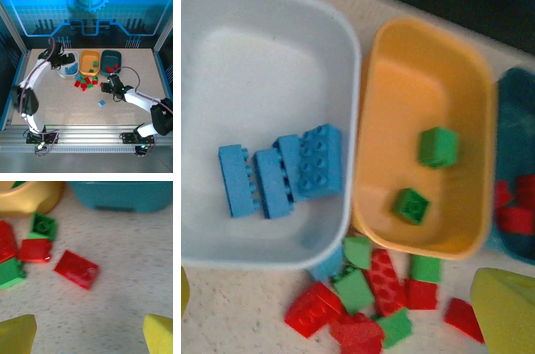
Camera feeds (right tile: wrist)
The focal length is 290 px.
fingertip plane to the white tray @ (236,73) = 9 inches
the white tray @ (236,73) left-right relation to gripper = Left
